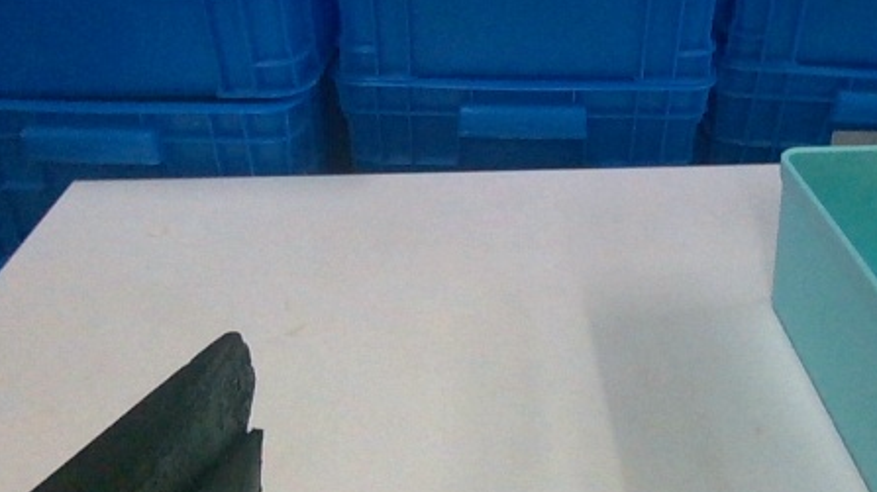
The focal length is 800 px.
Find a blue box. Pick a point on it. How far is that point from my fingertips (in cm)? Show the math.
Where the fingertips would meet: at (581, 343), depth ≈ 10.0 cm
Blue box: at (432, 124), depth ≈ 65.8 cm
Forward = object depth - fingertip depth = 65.8 - 10.0 = 55.8 cm
Right of the fingertips ≈ -7.5 cm
Down from the fingertips ≈ -5.6 cm
Straight-line distance = √(forward² + right² + down²) = √(55.8² + (-7.5)² + (-5.6)²) = 56.6 cm
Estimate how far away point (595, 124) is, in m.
0.66
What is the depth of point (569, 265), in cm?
51.8
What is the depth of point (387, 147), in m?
0.67
